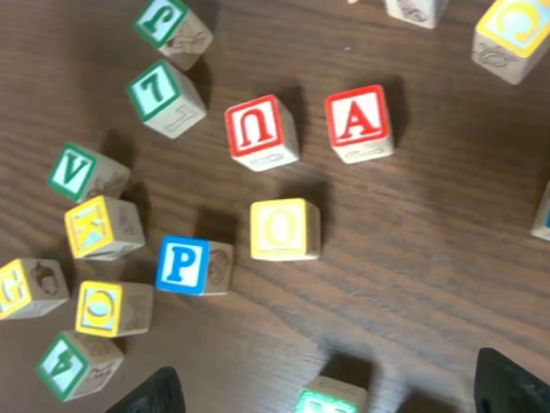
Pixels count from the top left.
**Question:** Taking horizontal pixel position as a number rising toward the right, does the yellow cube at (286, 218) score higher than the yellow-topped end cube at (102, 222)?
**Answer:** yes

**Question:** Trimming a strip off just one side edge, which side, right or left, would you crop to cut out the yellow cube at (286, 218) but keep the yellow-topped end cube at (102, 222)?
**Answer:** right

